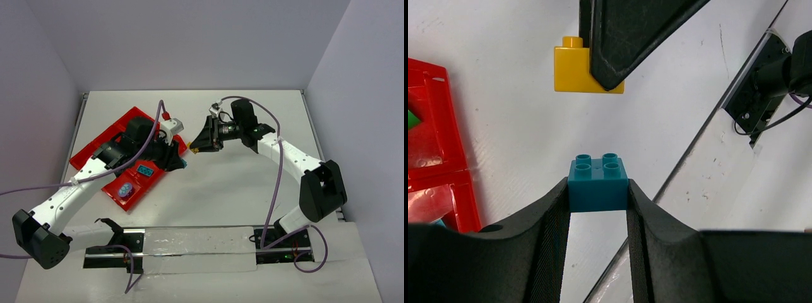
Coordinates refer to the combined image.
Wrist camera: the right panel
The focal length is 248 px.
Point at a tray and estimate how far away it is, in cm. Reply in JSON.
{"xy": [443, 132], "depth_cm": 26.7}
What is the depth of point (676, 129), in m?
0.412
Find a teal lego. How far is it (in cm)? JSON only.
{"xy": [597, 183], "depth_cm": 12.5}
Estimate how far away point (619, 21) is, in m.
0.094
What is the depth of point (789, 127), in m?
0.510
